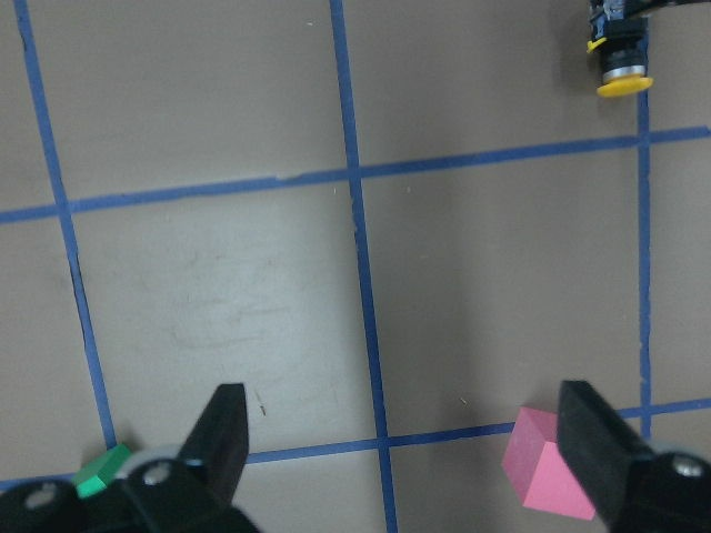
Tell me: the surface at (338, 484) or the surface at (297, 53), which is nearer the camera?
the surface at (297, 53)

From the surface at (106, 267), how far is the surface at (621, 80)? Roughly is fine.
17 in

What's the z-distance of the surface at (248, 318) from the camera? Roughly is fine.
17 in

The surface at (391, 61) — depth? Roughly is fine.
16 in

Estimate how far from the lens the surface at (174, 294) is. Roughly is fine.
17 in

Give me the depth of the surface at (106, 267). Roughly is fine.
17 in

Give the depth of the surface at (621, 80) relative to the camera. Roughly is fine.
15 in

